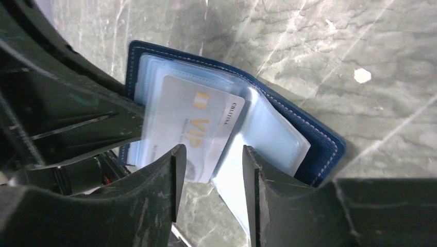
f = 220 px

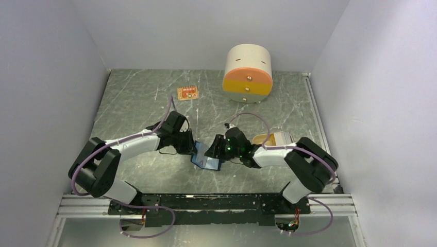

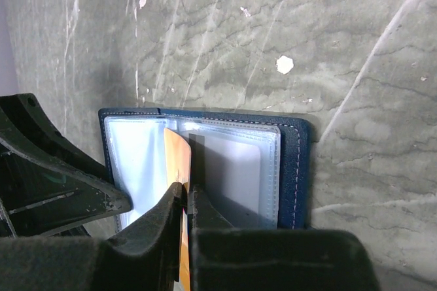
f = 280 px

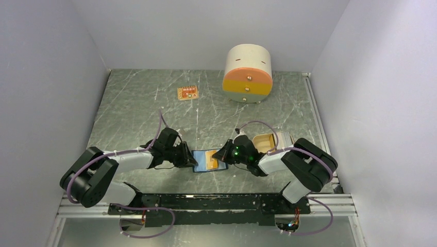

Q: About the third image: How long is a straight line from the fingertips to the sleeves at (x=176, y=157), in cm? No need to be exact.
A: The gap from the gripper tips to the sleeves at (x=176, y=157) is around 2 cm.
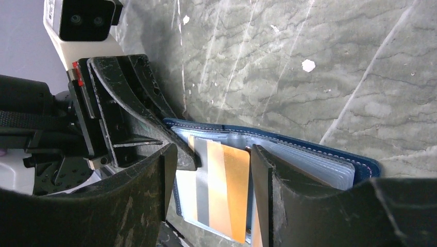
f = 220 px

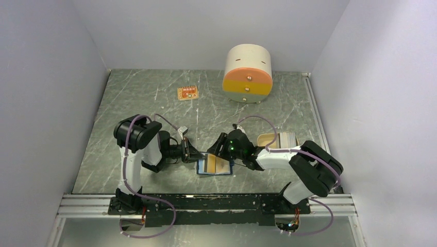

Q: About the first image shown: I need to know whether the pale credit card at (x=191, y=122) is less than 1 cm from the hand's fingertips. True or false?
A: false
